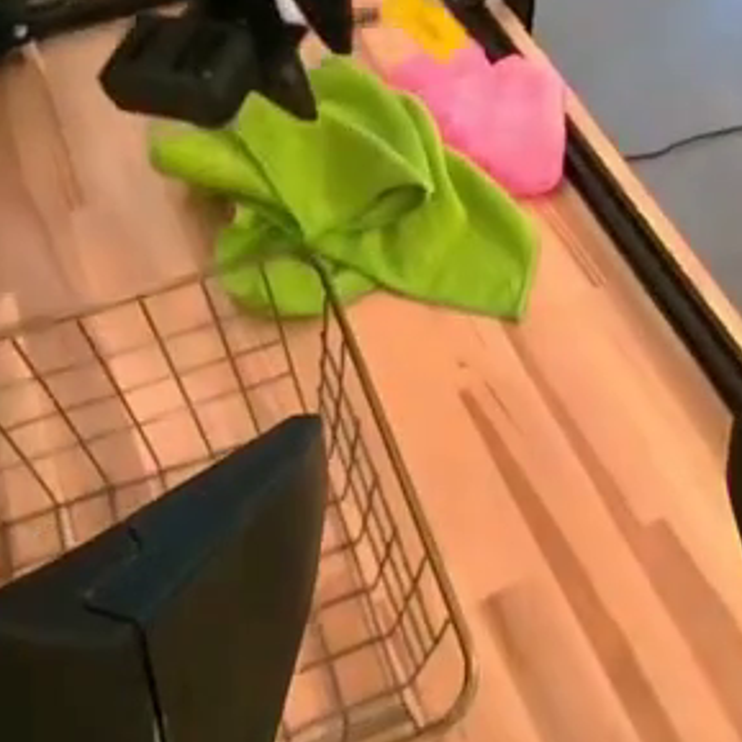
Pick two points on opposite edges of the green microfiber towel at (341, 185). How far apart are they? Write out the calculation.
Real size ≈ 19.4 cm
Edge pixels: (190, 184), (498, 188)
Size in the image = sqrt((498 - 190)^2 + (188 - 184)^2) = 308 px
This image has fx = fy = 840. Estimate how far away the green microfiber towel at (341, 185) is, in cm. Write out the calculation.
Distance = focal length * real size / size in the image = 840 * 19.4 / 308 = 52.9 cm
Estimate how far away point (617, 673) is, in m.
0.415
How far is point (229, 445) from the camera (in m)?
0.469
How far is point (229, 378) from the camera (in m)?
0.493
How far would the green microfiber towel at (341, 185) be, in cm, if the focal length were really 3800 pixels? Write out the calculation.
Distance = focal length * real size / size in the image = 3800 * 19.4 / 308 = 239.4 cm
